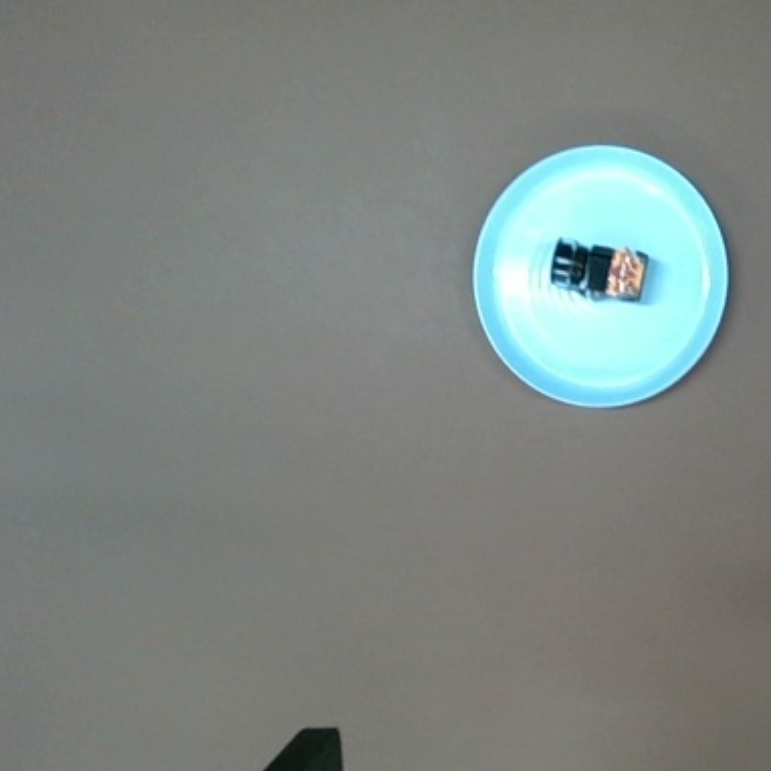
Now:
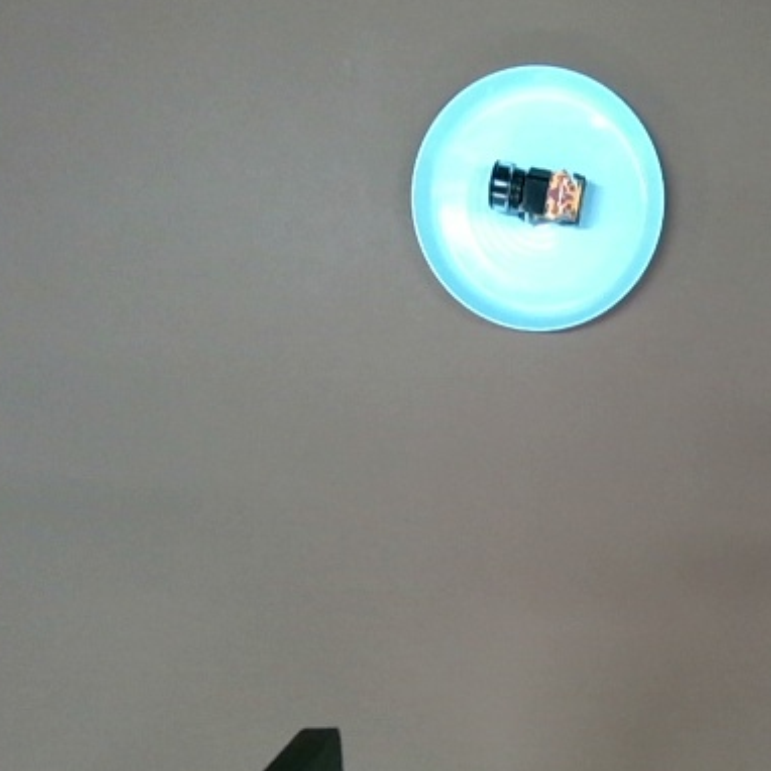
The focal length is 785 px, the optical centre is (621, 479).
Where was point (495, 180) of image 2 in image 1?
[558, 257]
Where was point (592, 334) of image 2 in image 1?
[650, 411]
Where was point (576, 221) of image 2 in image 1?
[637, 297]
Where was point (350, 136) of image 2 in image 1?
[416, 213]
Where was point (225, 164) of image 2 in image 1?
[295, 240]
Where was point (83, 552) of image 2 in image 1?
[141, 613]
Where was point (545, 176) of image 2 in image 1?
[608, 254]
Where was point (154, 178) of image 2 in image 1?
[227, 253]
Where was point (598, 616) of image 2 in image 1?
[650, 696]
